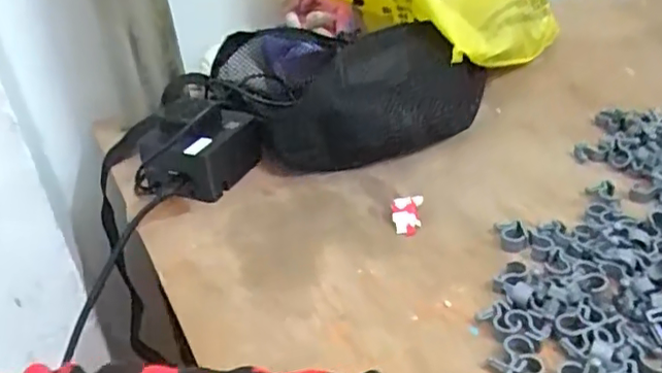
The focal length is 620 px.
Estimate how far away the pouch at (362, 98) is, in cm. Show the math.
Opposite edges: (264, 143), (485, 69)
Actual span ≈ 21.4 cm
Apparent span = sqrt((485 - 264)^2 + (143 - 69)^2) = 233 px
Depth = focal length * actual span / apparent span = 620 * 21.4 / 233 = 56.9 cm
